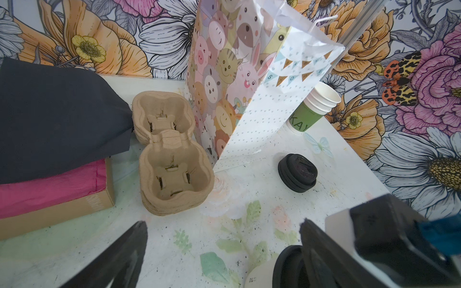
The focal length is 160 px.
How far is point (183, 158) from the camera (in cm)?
29.1
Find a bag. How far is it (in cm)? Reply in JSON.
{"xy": [263, 54], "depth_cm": 17.9}
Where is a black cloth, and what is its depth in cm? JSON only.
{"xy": [66, 121], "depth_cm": 25.3}
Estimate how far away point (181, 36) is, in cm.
43.5
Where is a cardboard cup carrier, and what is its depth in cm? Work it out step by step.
Pixel: (176, 176)
Endpoints: (167, 92), (180, 211)
Size in the image = sqrt((180 - 167)^2 + (211 - 92)^2) = 120 px
Actual size ≈ 21.3 cm
Distance from the camera = focal length * actual size / size in the image = 160 * 21.3 / 120 = 28.4 cm
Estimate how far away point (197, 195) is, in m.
0.23
